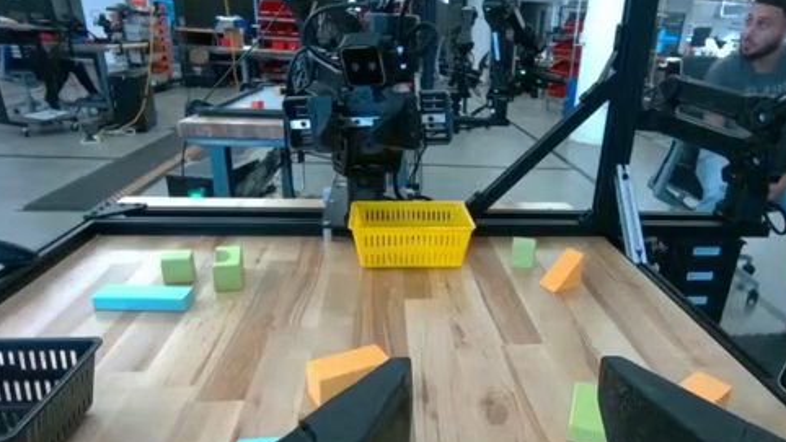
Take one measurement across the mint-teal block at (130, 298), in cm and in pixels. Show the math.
Physical size ≈ 9.8 cm
Edge pixels: (93, 298), (193, 298)
Size in the image = 193 - 93 = 100 px
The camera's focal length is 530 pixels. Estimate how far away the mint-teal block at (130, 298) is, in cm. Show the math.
Distance = focal length · physical size / size in the image = 530 · 9.8 / 100 = 51.9 cm
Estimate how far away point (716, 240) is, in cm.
84.3
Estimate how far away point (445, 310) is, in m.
0.571
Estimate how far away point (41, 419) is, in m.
0.325
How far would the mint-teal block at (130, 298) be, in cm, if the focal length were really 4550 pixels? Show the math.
Distance = focal length · physical size / size in the image = 4550 · 9.8 / 100 = 445.9 cm
